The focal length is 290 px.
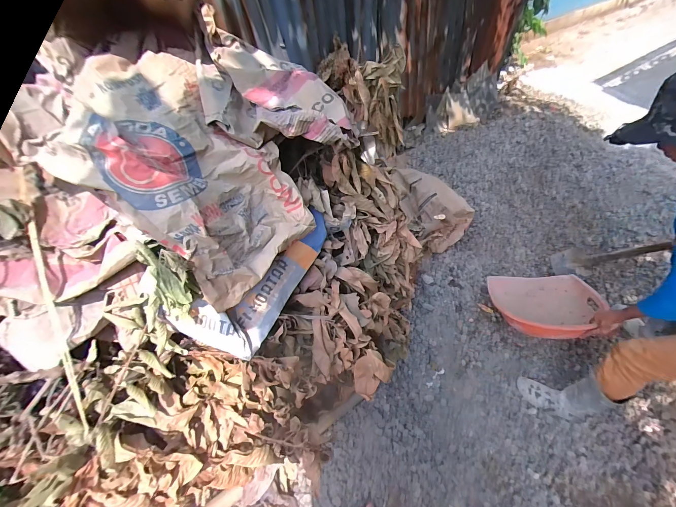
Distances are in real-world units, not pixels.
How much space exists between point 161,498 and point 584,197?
2271 millimetres

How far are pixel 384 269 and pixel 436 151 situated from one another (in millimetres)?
1425

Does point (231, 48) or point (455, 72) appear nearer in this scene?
point (231, 48)

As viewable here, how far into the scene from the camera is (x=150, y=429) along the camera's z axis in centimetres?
76.5

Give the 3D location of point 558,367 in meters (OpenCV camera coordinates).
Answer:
(1.026, 0.530, 1.372)

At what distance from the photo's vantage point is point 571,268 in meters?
1.460

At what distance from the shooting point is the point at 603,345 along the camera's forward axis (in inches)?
52.63

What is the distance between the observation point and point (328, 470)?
3.620 feet

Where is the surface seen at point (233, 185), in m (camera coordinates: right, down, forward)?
(-0.251, -0.163, 0.711)

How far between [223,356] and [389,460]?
0.821 metres

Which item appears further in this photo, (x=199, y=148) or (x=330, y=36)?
(x=330, y=36)

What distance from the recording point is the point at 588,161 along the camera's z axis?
1.774 metres

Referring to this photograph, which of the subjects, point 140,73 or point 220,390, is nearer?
point 140,73

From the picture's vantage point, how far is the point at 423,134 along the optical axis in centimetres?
240.7

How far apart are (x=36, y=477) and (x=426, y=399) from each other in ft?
4.116

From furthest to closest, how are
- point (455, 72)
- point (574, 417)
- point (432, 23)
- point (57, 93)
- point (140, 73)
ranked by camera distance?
point (455, 72), point (432, 23), point (574, 417), point (57, 93), point (140, 73)

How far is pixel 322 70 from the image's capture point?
1.621 metres

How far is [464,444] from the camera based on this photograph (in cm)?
122.7

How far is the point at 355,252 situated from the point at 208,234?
0.454 meters

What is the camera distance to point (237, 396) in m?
0.825

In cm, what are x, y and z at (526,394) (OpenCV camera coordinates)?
(82.7, 62.2, 129.7)

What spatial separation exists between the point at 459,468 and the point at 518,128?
182.5cm

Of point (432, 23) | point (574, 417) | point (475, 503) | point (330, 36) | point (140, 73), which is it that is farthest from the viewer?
point (432, 23)
